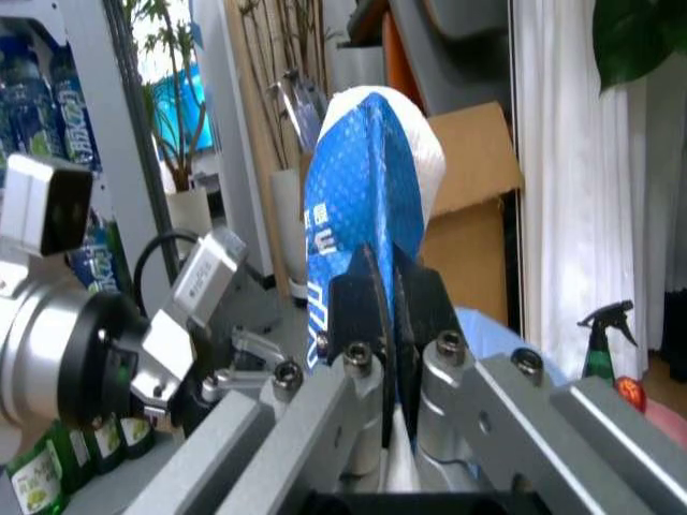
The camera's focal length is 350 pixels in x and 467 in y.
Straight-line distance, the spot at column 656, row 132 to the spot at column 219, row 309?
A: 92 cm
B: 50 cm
A
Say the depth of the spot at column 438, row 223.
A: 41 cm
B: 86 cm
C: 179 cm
B
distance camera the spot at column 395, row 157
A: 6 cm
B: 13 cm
B
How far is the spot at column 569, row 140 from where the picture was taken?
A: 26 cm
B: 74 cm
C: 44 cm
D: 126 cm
B
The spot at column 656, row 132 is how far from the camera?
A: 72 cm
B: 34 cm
A
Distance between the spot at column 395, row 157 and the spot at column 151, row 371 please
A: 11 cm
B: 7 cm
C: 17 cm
C
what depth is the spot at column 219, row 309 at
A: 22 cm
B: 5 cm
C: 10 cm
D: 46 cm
A
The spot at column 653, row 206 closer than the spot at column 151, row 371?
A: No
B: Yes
A
